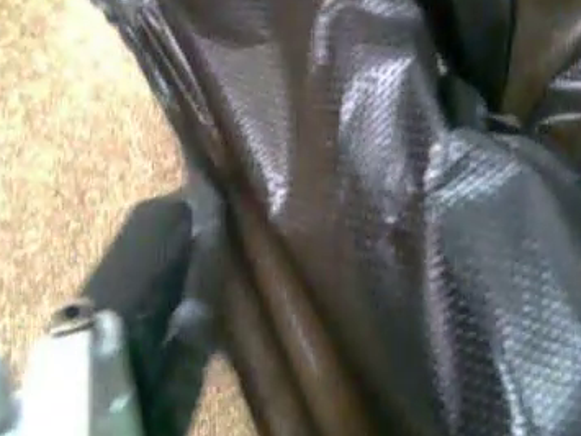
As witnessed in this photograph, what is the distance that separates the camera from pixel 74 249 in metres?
0.334

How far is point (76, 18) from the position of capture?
389mm

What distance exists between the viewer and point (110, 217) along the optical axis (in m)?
0.346

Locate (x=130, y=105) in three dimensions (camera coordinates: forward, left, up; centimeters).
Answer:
(37.6, 10.7, 5.8)

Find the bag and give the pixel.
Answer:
(498, 281)

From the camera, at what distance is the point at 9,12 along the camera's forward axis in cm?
37.8

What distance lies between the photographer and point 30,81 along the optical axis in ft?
1.197

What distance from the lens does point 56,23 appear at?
383mm

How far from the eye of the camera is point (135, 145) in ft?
1.205

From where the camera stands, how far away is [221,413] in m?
0.318
